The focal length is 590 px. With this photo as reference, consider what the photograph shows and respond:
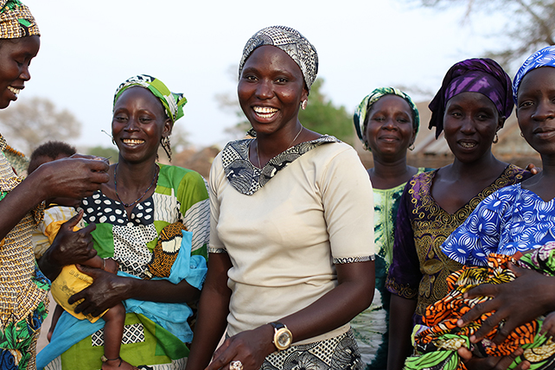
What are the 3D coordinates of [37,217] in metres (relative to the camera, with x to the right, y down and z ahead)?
(-0.93, 0.13, 2.30)

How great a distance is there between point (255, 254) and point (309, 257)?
20 centimetres

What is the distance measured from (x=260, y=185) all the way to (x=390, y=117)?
1630 mm

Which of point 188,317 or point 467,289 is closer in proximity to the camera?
point 467,289

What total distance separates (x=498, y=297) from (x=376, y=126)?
1.94 m

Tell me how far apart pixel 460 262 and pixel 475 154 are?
630 mm

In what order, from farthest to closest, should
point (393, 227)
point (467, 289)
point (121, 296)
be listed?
point (393, 227), point (121, 296), point (467, 289)

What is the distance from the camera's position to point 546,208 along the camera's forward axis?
6.60 ft

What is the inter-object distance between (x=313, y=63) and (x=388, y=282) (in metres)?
1.14

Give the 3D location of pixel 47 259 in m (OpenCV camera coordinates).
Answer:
(-1.04, 0.34, 2.68)

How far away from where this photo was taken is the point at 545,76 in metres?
2.07

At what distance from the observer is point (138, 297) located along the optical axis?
2.69 metres

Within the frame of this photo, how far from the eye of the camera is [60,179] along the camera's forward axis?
2.04m

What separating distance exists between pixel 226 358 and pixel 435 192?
1.38 m

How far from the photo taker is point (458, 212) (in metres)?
2.61

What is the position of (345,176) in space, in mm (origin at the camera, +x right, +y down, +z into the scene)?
(240, -28, 2103)

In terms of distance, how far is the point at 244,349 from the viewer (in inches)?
72.5

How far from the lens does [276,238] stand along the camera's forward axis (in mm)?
2117

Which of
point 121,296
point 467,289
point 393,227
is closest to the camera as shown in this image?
point 467,289

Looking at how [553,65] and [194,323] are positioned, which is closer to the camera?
[553,65]

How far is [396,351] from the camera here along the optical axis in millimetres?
2743

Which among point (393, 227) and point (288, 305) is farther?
point (393, 227)

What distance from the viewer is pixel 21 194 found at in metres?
2.00
